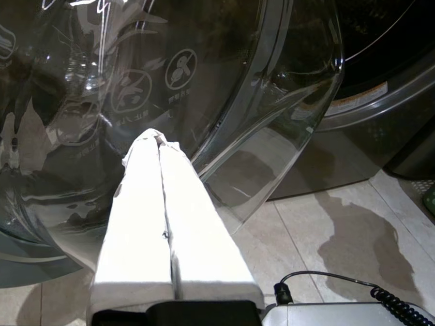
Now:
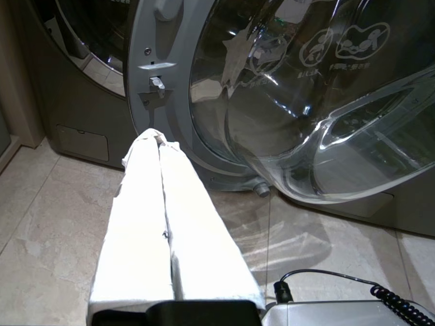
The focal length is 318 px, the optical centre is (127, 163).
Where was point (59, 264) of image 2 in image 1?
out of view
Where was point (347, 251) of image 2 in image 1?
[246, 235]
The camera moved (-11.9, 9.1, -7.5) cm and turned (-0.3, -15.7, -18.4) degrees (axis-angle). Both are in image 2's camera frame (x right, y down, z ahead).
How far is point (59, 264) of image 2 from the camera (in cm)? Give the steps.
Same point in image 1: out of view, so can't triangulate
Estimated depth ≈ 85.2 cm
